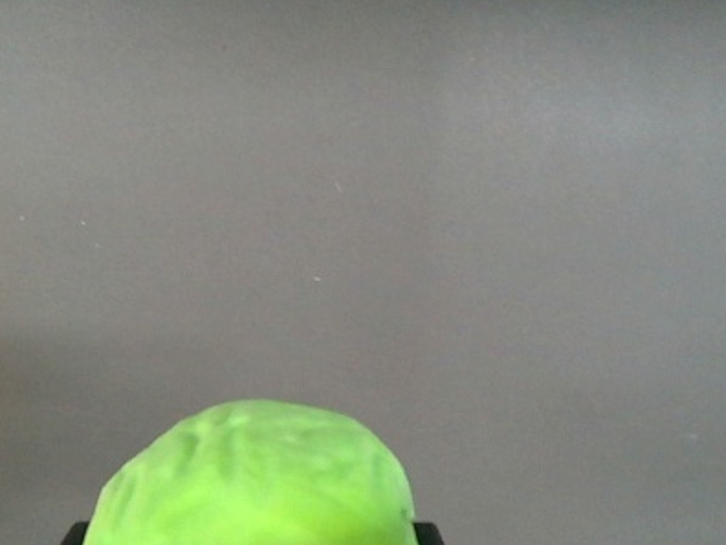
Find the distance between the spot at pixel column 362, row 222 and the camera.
about 48.3 centimeters
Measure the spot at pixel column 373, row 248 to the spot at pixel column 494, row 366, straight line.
about 11.8 centimeters
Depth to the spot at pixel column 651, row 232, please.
about 50.0 centimeters
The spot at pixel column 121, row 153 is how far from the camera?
about 46.3 centimeters
